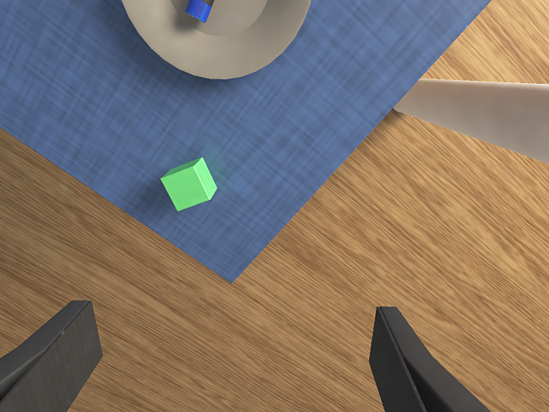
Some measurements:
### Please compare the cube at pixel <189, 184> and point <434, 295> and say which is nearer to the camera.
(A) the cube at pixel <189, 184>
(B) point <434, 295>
(A)

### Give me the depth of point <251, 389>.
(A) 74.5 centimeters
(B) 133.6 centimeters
(B)

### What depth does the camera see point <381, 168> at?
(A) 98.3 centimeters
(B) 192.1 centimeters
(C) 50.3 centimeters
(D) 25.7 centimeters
(A)

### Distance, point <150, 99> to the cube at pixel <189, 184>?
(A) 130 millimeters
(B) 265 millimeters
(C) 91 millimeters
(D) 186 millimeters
(C)

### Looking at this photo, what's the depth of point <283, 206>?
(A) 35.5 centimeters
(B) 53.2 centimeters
(A)

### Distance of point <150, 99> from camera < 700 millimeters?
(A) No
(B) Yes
(B)

